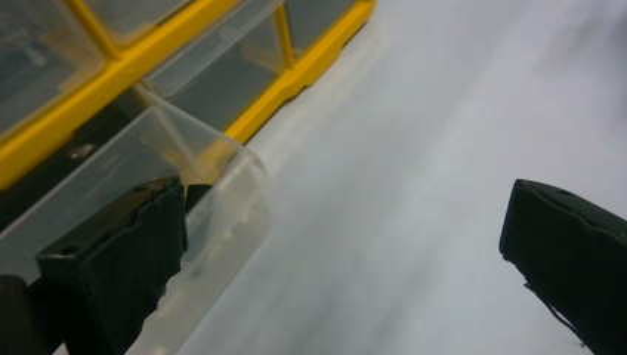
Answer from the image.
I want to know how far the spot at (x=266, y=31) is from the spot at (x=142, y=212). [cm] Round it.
21 cm
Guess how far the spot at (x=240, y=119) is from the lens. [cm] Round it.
26 cm
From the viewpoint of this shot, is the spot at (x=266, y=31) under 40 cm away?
yes
